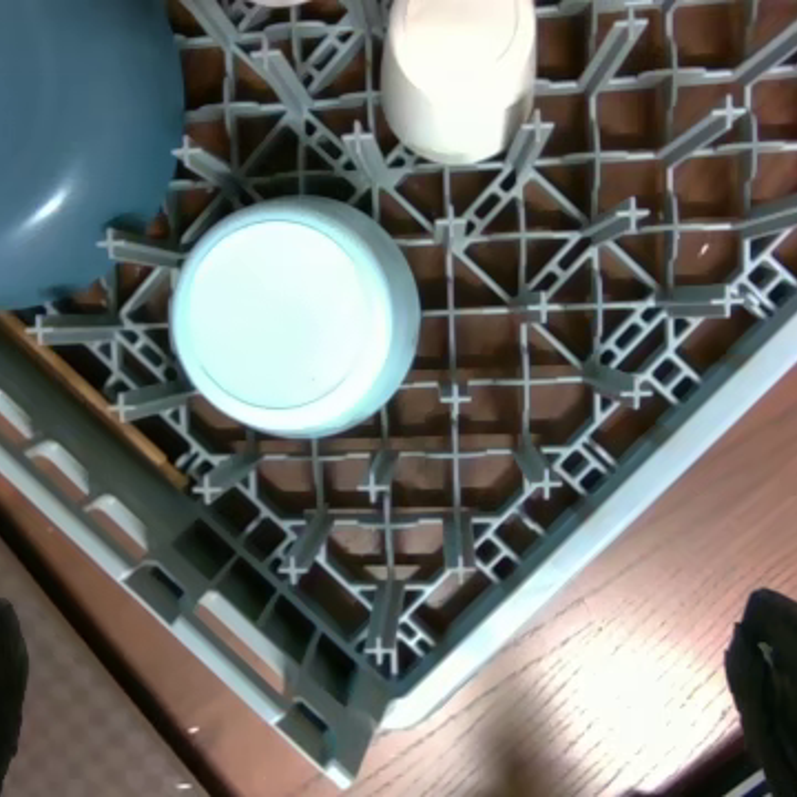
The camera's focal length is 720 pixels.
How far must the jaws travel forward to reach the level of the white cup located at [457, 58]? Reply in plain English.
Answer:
The approach-axis offset between the TCP and the white cup located at [457, 58] is 24.0 cm.
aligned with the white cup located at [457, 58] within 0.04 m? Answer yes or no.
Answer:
no
